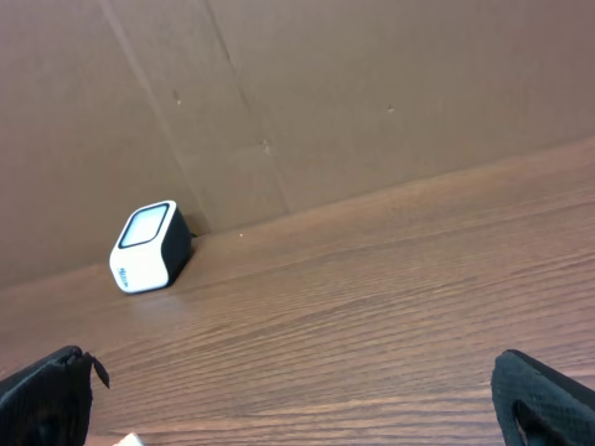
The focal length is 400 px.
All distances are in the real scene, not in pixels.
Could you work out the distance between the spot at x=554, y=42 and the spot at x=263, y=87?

Approximately 38.2 cm.

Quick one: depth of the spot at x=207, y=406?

Approximately 35.1 cm.

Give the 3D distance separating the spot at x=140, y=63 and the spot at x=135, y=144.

Approximately 12.8 cm.

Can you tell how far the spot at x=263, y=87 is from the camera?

Approximately 57.7 cm.

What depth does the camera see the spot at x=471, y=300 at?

Approximately 35.4 cm.

